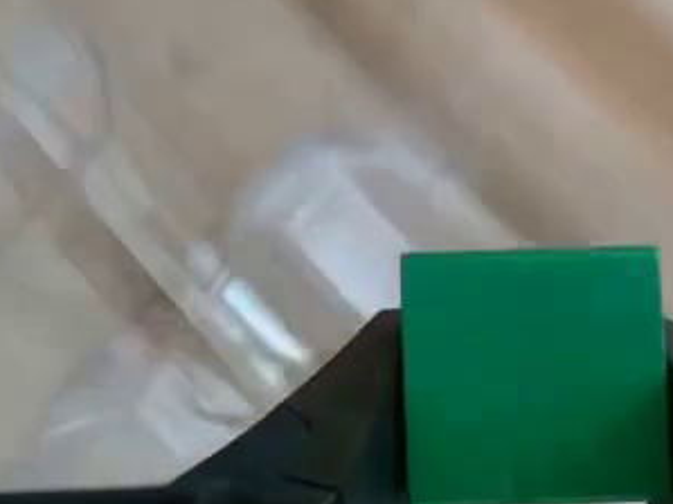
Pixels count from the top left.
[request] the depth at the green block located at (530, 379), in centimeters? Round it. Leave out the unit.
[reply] 8
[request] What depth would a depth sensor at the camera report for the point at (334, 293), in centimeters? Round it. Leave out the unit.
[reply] 23
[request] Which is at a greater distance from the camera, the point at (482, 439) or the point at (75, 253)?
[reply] point at (75, 253)
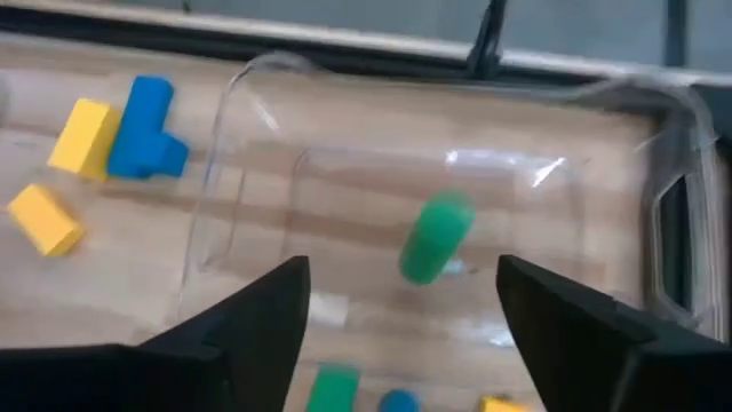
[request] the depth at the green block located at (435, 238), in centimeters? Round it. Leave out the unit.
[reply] 27
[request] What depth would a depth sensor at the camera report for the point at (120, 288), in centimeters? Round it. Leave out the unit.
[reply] 30
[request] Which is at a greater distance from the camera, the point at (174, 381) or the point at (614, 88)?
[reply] point at (614, 88)
